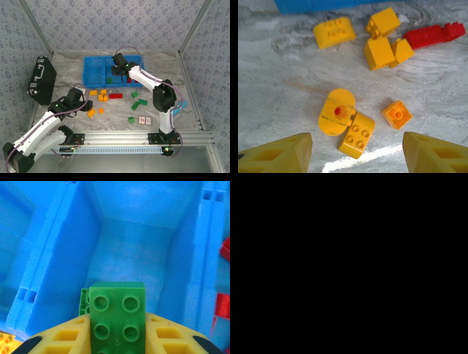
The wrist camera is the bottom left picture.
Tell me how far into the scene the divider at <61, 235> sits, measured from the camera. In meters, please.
0.151 meters
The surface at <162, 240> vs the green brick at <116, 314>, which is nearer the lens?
the green brick at <116, 314>
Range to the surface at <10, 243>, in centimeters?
25.0 centimeters
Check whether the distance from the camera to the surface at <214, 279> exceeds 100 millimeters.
yes
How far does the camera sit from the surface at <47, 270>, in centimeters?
14.1 centimeters
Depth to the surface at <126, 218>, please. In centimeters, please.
25.2 centimeters
